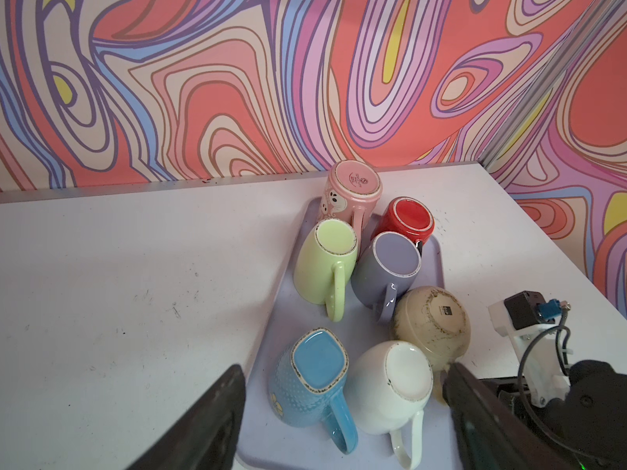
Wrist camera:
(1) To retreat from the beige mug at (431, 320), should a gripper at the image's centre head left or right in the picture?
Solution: Left
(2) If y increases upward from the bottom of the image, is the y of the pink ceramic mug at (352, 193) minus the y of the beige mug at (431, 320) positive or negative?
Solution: Positive
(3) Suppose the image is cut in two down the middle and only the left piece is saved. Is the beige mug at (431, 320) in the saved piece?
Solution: No
